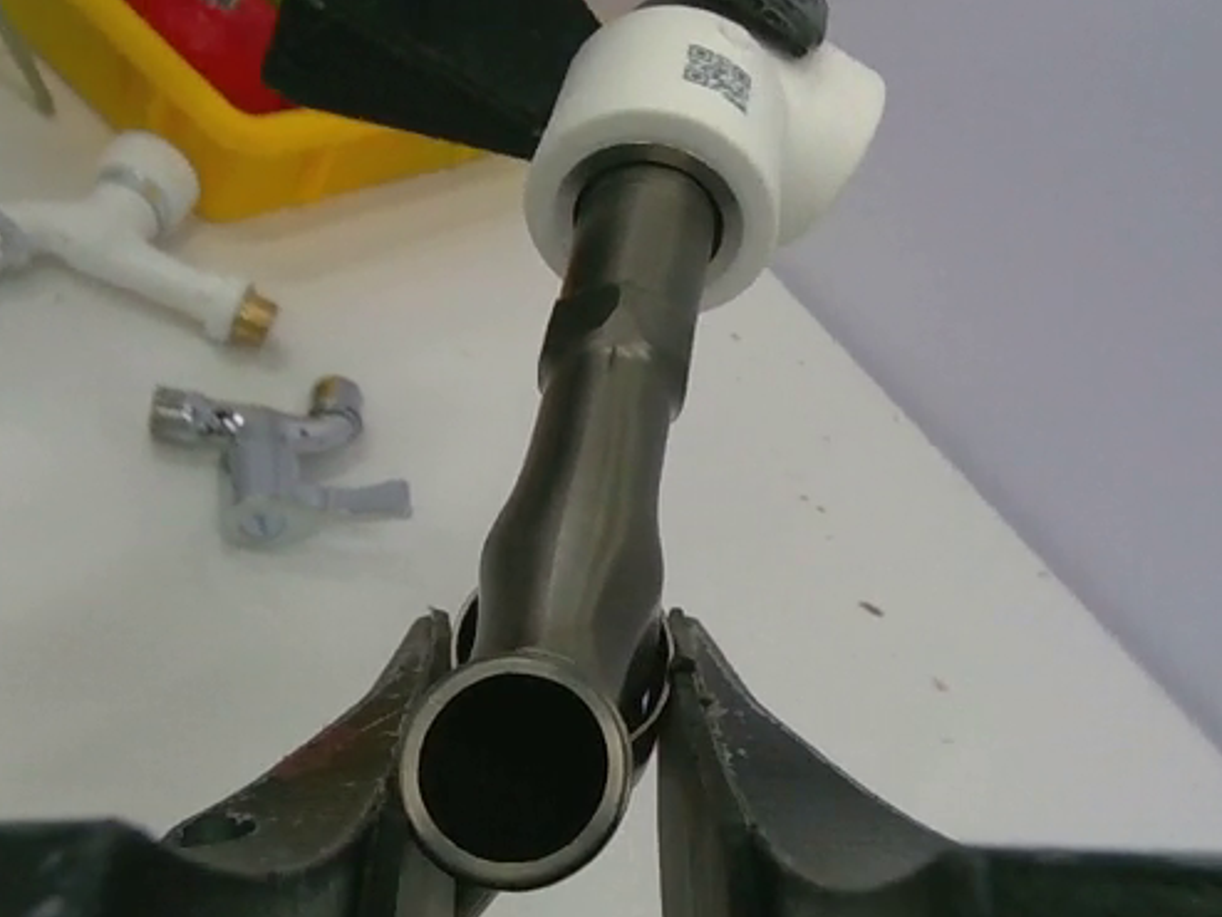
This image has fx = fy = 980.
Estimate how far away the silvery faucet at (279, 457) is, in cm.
38.0
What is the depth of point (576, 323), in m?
0.122
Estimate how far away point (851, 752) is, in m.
0.445
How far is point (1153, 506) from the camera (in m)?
0.603
